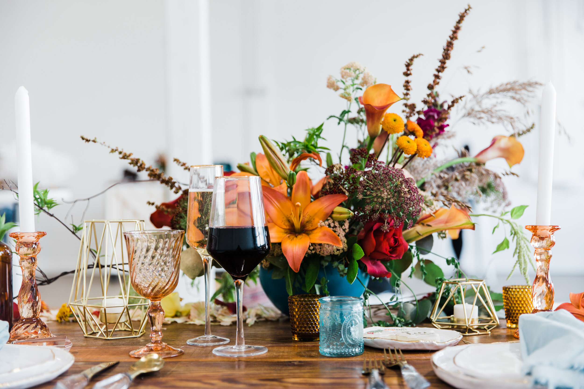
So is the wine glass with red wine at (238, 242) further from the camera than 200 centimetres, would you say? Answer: no
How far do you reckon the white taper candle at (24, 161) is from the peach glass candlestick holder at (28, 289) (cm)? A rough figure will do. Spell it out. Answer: seventeen centimetres
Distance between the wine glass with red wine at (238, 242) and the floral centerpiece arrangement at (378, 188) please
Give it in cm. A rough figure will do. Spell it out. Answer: twenty-one centimetres
